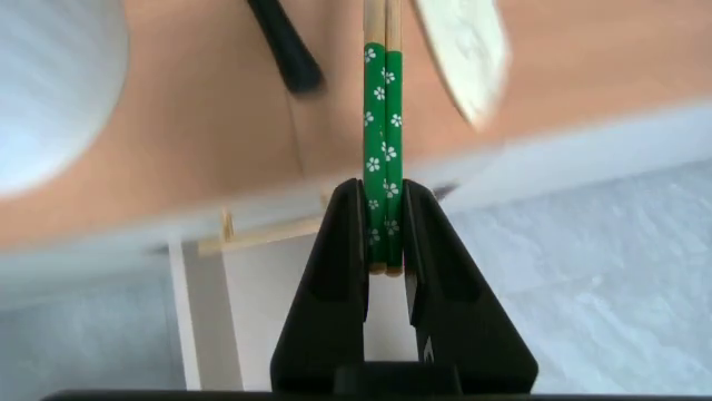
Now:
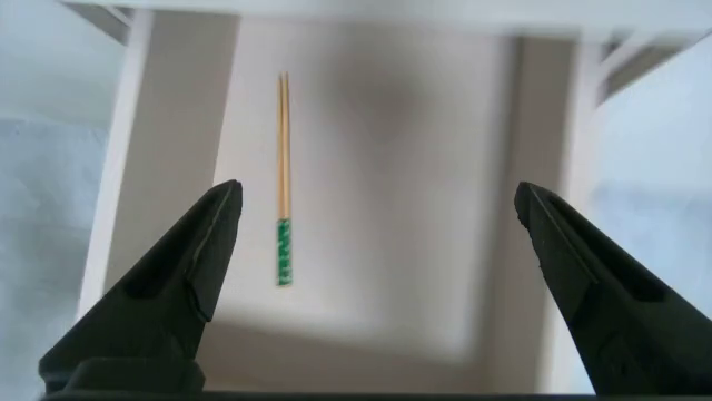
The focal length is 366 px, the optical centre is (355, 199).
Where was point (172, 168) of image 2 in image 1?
[223, 322]
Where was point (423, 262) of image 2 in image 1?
[395, 317]
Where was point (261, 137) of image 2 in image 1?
[265, 275]
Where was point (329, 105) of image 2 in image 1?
[302, 238]
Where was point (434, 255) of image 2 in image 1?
[400, 310]
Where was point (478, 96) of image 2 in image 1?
hidden
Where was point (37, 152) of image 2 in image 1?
[45, 335]
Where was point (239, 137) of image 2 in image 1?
[250, 280]
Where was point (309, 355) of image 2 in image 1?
out of view
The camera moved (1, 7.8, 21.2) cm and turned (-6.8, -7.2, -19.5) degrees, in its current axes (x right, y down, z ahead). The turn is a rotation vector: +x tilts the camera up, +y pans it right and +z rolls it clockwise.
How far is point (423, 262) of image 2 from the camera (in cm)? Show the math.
In image 1: (395, 317)
Lens distortion: small
Without the rotation = (395, 317) rotated by (6.8, 7.2, 19.5) degrees = (405, 287)
Disparity in y = 287 - 262 = 25 px
Pixels from centre = 287 - 199 = 88 px
Depth = (focal length * move down - pixels from centre * move ahead) / disparity = (366 * 7.8 - 88 * 21.2) / 25 = (2854.8 - 1865.6) / 25 = 989.2 / 25 = 39.6 cm
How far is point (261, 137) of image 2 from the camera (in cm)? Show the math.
In image 1: (265, 275)
Lens distortion: small
Without the rotation = (265, 275) rotated by (6.8, 7.2, 19.5) degrees = (300, 205)
Disparity in y = 205 - 137 = 68 px
Pixels from centre = 205 - 199 = 6 px
Depth = (focal length * move down - pixels from centre * move ahead) / disparity = (366 * 7.8 - 6 * 21.2) / 68 = (2854.8 - 127.2) / 68 = 2727.6 / 68 = 40.1 cm
